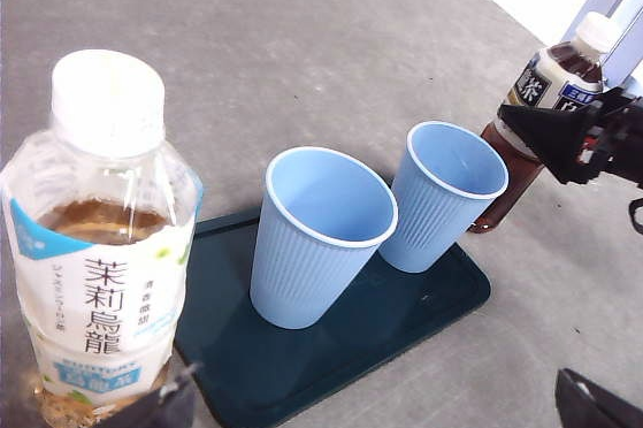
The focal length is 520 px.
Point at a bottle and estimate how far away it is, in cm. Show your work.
Position in the image: (100, 197)
Edges: (13, 254), (193, 223)
Size in pixels = sqrt((193 - 13)^2 + (254 - 223)^2) = 183 px
True size: about 6.1 cm
Depth = focal length * true size / size in pixels = 520 * 6.1 / 183 = 17.3 cm
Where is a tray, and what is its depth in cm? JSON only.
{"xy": [265, 373], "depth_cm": 34.6}
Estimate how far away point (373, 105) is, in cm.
61.7
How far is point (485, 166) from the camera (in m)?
0.421
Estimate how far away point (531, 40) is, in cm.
96.1
